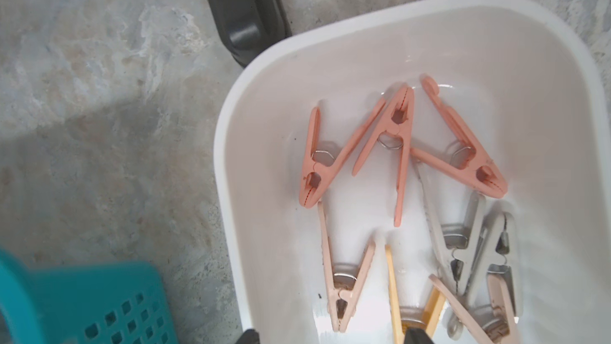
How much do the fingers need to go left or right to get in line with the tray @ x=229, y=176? left by 2.0 in
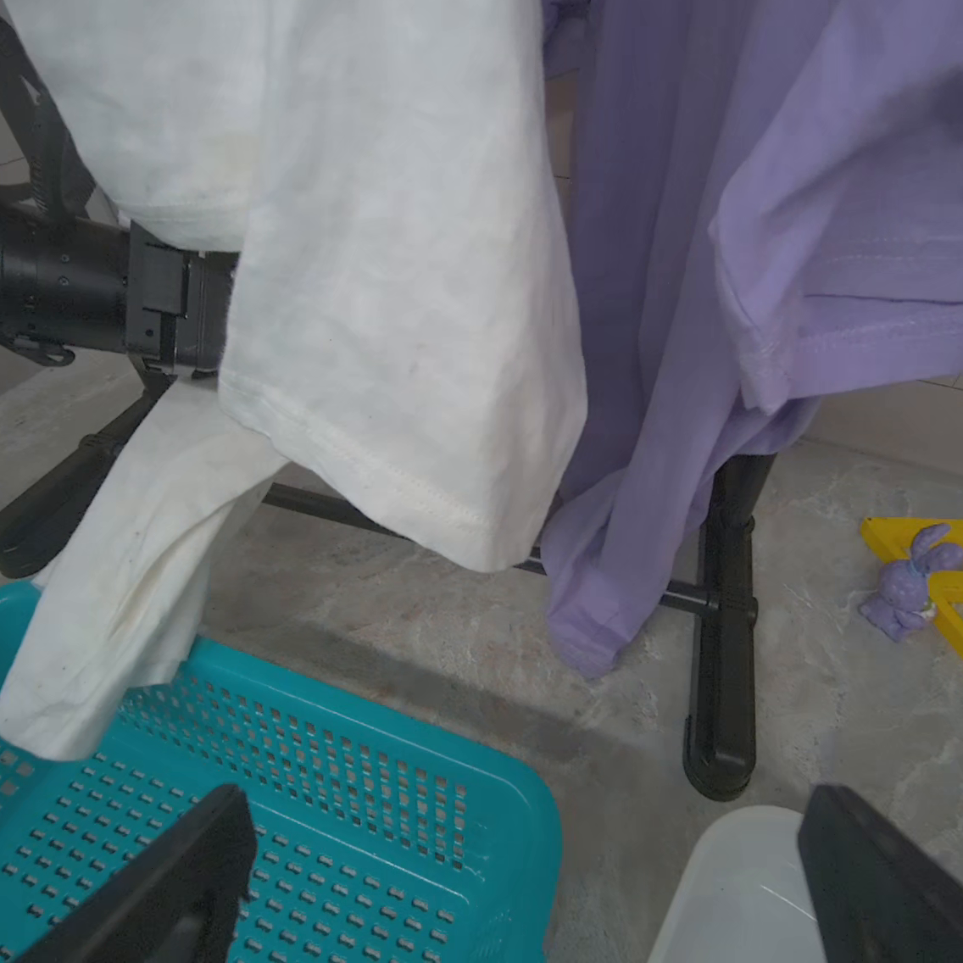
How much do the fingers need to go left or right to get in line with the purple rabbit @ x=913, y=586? right by 10.8 in
